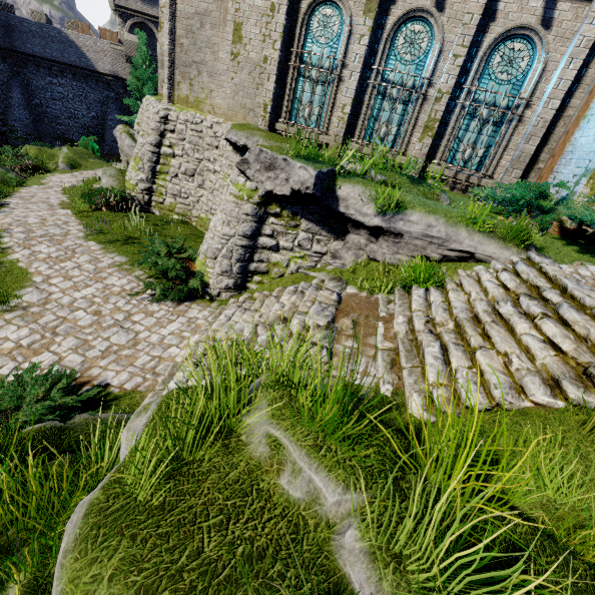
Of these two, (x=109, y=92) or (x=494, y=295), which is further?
(x=109, y=92)

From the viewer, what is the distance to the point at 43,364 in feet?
21.2

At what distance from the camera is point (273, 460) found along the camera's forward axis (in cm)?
225

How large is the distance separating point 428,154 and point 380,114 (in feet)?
7.32

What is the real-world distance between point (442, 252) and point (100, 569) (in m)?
8.15

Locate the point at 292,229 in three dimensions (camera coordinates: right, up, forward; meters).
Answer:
(-0.13, 1.90, 9.12)

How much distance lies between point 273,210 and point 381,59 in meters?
6.82

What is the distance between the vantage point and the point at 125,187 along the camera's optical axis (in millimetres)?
14770

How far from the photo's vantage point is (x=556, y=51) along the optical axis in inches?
371

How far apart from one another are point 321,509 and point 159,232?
1265 centimetres

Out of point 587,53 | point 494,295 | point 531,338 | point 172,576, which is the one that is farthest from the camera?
point 587,53

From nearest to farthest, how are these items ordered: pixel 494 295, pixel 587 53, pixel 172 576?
pixel 172 576
pixel 494 295
pixel 587 53

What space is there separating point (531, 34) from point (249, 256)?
10.3m

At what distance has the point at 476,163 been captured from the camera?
11166 mm

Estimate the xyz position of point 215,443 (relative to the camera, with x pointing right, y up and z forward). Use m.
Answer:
(-0.62, -1.11, 2.40)

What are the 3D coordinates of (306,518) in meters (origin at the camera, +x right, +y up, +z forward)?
(0.05, -1.43, 2.04)

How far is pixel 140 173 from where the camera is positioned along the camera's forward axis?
47.1ft

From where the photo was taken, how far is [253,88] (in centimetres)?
1266

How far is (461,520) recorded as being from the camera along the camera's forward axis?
2.09m

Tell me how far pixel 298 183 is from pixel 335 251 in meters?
2.31

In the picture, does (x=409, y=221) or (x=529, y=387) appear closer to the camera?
(x=529, y=387)

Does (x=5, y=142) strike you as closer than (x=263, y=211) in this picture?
No

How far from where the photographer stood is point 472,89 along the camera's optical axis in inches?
409
